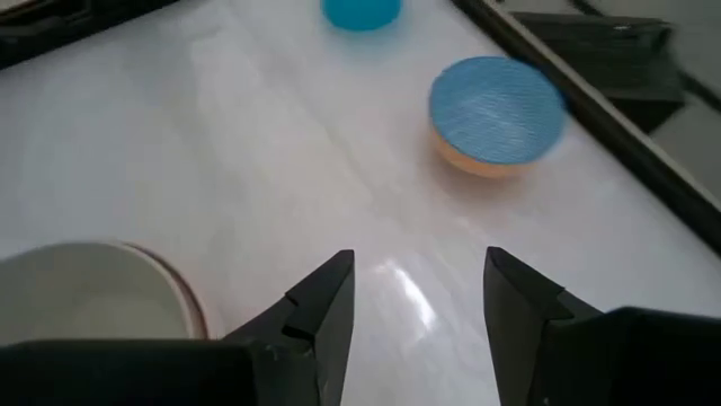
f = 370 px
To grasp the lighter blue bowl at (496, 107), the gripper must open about 11 centimeters.
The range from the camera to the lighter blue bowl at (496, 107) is 33 centimeters.
